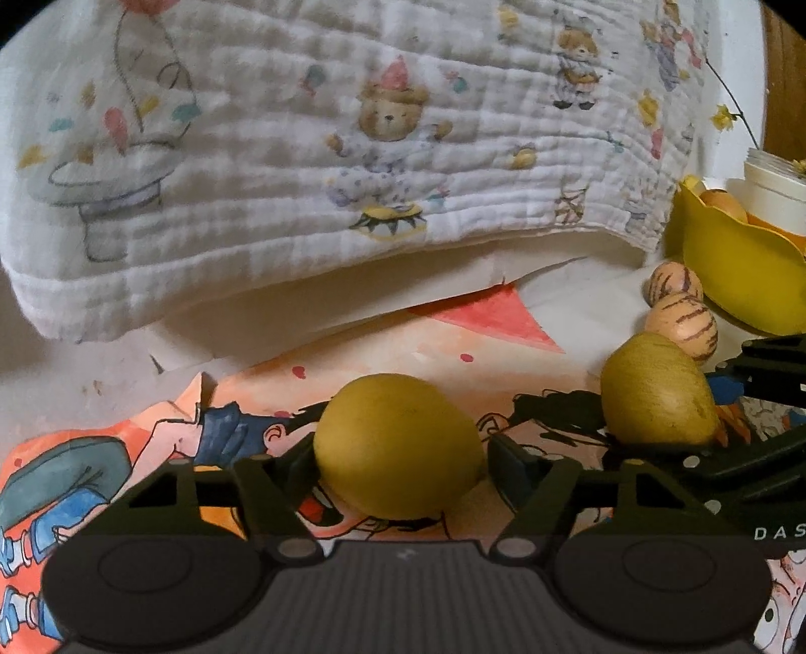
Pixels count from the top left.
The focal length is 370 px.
[request] If two balls were rolled at equal speed straight from the camera, one to the round yellow fruit at [396, 451] and one to the oval fruit at [681, 319], which object would be hit later, the oval fruit at [681, 319] or the round yellow fruit at [396, 451]?
[reply] The oval fruit.
[request] Is it correct to say that the oval fruit at [681, 319] sits farther from the camera than the round yellow fruit at [396, 451]?
[reply] Yes.
[request] If the image were flipped horizontally, which would be further left, the oval fruit at [681, 319] or the round yellow fruit at [396, 451]?
[reply] The oval fruit.
[request] In which direction, right or left, would the oval fruit at [681, 319] travel across the frame if it were brought toward the middle?
[reply] Left.
